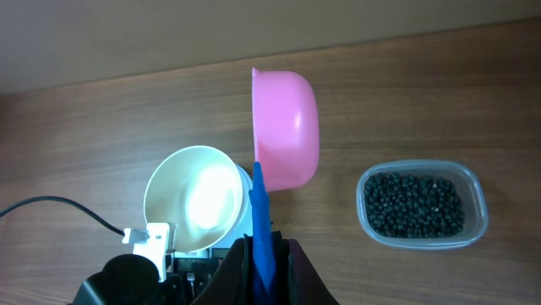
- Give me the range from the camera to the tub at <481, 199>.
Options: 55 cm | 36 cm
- 36 cm
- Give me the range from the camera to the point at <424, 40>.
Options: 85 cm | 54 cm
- 54 cm
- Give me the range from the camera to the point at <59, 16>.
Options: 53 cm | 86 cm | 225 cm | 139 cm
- 53 cm
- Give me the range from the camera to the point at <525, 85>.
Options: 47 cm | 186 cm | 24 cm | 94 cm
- 47 cm
